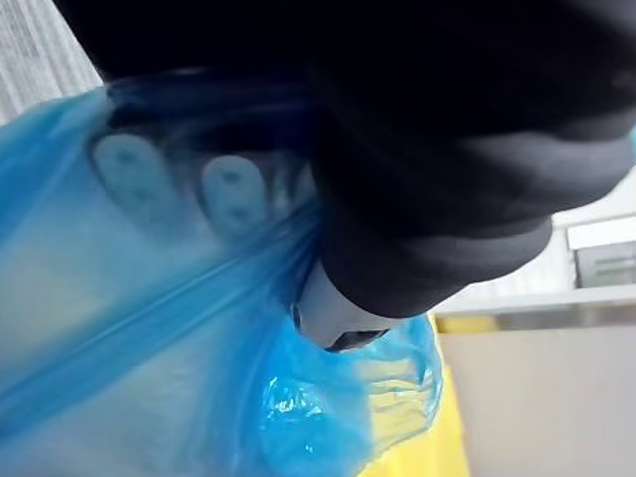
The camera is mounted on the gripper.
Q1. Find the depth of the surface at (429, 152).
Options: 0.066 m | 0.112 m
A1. 0.066 m

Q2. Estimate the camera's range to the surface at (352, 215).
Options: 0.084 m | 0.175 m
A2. 0.084 m

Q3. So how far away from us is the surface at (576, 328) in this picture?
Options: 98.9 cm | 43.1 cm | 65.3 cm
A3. 65.3 cm

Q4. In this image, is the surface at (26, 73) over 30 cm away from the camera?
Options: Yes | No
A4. Yes

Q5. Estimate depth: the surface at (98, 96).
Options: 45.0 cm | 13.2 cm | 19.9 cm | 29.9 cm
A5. 13.2 cm

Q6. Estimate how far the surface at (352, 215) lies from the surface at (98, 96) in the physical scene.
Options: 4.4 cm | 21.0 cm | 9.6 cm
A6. 9.6 cm

